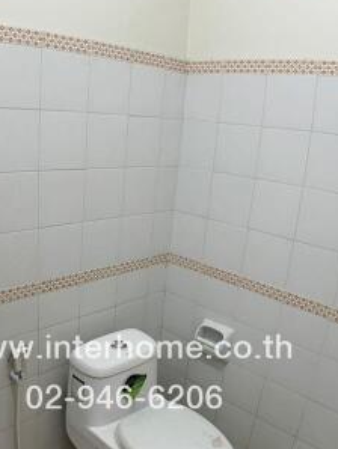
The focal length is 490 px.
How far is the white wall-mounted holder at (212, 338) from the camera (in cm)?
208.0
